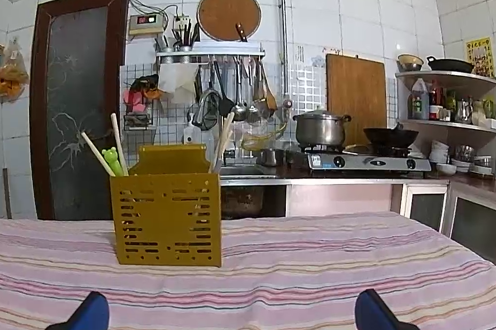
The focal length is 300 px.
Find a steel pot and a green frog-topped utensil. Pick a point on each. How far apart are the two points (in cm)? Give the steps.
Steel pot: pixel (320, 130), depth ≈ 132.7 cm
Green frog-topped utensil: pixel (112, 158), depth ≈ 38.6 cm
Offset across the image ≈ 64.2 cm
Depth offset = 132.7 - 38.6 = 94.1 cm
Total distance = √(offset across the image² + depth offset²) = √(64.2² + 94.1²) = 113.9 cm
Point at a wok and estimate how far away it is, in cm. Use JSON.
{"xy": [391, 137], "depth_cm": 135.9}
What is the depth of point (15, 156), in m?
1.606
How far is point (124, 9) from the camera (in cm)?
146.6
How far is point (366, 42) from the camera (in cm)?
163.1
